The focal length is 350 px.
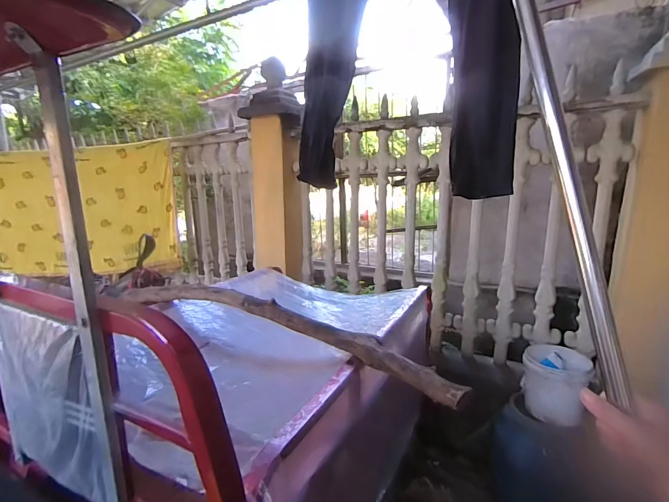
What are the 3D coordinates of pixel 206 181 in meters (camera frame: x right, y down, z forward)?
(-0.978, -0.535, 2.677)

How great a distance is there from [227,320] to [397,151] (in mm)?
1264

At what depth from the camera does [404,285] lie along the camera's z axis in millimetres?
2085

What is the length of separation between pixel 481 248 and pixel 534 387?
0.995 meters

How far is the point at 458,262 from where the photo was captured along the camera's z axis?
8.941ft

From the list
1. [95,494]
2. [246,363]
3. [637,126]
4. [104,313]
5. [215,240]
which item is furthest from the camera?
[215,240]

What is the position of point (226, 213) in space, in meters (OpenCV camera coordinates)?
(-0.827, -0.283, 2.666)

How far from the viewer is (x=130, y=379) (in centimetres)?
106.5

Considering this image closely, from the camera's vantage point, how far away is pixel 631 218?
5.208 feet

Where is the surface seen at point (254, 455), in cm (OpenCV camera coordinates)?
(-16.1, 40.7, 69.9)

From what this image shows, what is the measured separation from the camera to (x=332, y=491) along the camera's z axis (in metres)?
0.911

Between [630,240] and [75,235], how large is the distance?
2061mm

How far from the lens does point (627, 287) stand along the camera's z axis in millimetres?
1646

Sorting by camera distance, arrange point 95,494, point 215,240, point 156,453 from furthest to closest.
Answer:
point 215,240
point 156,453
point 95,494

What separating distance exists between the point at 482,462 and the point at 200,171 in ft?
8.477

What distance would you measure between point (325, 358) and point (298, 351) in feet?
0.398

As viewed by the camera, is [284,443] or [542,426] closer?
[284,443]

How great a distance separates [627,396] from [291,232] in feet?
6.886

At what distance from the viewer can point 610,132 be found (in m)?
1.557

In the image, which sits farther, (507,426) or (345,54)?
(507,426)

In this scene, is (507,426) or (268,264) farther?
(268,264)

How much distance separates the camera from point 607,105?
5.047 ft

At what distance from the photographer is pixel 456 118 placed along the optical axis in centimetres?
68.5
